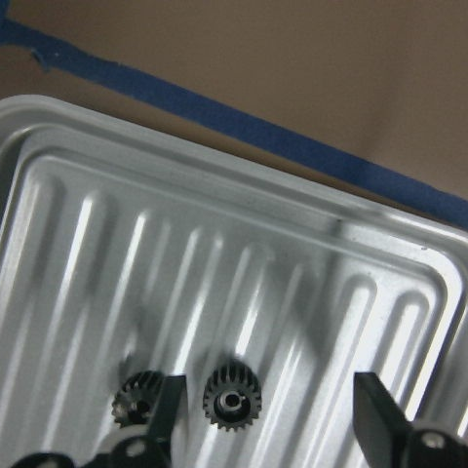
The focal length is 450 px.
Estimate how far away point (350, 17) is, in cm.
16.0
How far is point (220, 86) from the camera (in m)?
0.16
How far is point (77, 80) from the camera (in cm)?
16.3
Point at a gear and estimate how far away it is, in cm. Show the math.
Pixel: (232, 397)
Opposite edges: (232, 360), (232, 428)
Span in pixels = 428 - 360 = 68 px
Real span ≈ 2.4 cm
Distance from the camera = focal length · real span / span in pixels = 450 · 2.4 / 68 = 15.9 cm
